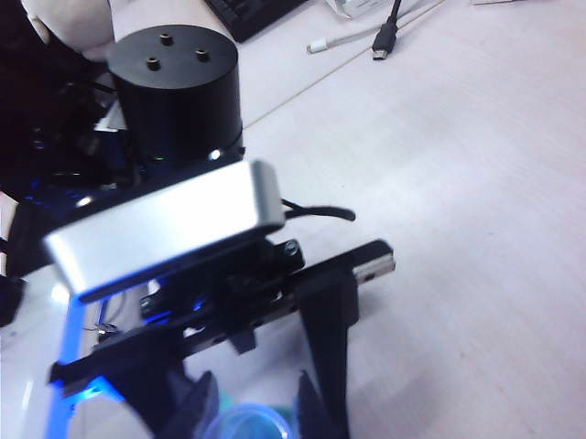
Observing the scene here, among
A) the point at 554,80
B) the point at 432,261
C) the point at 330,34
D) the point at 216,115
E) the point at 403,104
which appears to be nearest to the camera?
the point at 216,115

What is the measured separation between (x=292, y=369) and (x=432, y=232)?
0.125 m

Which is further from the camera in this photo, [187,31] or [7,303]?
[7,303]

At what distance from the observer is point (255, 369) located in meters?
0.263

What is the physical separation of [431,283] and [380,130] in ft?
0.510

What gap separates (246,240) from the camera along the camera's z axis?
0.133 m

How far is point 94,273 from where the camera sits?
128 mm

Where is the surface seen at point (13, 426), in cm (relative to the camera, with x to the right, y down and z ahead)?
(-21.9, 16.0, 31.7)

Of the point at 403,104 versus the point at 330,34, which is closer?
the point at 403,104

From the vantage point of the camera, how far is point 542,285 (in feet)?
0.735

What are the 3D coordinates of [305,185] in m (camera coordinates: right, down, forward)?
(0.006, -0.028, 0.353)

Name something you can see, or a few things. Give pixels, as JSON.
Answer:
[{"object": "lid", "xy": [249, 422]}]

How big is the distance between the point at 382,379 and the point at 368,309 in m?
0.043

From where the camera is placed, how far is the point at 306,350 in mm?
256

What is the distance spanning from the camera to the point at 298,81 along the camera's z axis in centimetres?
46.4

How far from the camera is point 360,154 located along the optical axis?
1.141 ft

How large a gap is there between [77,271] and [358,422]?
163mm

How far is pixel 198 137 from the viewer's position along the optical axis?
6.81 inches
